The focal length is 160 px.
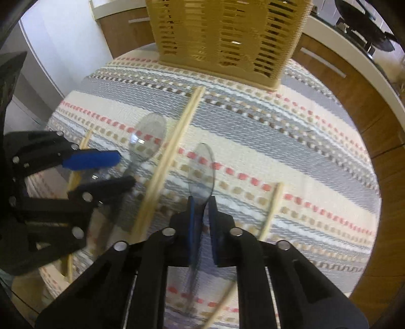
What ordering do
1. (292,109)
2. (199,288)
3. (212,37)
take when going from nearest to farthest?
(199,288) < (212,37) < (292,109)

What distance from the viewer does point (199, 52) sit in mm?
163

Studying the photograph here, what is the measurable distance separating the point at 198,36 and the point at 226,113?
107 millimetres

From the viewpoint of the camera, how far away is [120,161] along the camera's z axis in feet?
0.44

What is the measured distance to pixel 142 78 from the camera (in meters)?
0.18

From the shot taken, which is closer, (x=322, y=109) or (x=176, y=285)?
(x=176, y=285)

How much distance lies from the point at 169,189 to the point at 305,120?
6.77 inches

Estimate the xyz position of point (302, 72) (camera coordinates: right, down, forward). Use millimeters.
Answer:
(171, -155, 188)

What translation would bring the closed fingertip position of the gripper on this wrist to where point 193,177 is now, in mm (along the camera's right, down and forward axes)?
(-8, -26, 3)

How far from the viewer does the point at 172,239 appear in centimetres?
7.2

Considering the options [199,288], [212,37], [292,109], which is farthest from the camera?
[292,109]

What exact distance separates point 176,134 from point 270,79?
13.7 cm

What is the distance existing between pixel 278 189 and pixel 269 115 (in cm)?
8.1

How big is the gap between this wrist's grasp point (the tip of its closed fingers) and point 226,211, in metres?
0.02

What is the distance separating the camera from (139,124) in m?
0.15

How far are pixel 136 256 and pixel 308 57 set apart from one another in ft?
1.65

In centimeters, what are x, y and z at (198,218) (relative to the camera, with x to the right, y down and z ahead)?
(-0.3, 4.3, 11.8)

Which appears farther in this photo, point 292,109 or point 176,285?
point 292,109

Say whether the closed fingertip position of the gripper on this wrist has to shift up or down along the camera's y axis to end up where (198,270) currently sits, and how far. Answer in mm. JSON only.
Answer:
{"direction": "down", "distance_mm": 51}

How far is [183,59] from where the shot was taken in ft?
0.60

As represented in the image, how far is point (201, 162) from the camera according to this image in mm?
137

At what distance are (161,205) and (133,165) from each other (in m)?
0.05

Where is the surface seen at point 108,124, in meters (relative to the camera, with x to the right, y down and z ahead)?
(-0.108, -0.047, 0.152)

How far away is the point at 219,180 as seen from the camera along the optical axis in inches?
5.17

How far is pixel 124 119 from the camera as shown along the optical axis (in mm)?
153

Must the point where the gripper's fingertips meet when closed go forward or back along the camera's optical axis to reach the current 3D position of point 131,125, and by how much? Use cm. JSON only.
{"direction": "forward", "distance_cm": 2.1}
